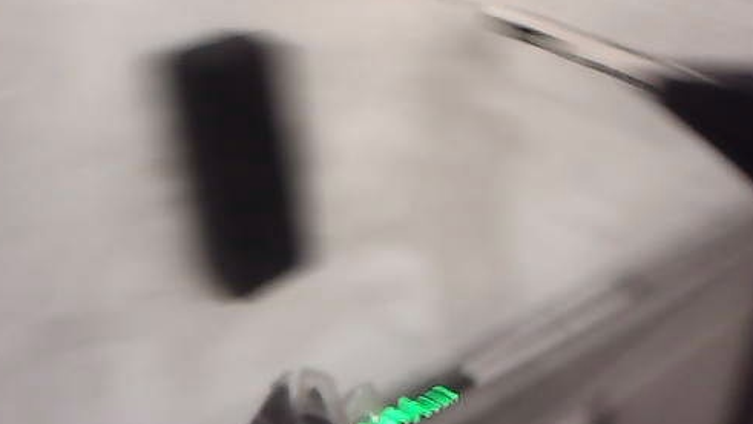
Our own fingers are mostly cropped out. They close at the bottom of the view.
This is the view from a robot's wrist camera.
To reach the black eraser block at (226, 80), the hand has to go left.
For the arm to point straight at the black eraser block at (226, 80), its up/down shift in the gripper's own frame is 1.7 inches down.
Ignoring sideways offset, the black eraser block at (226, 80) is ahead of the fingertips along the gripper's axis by 7.8 inches.
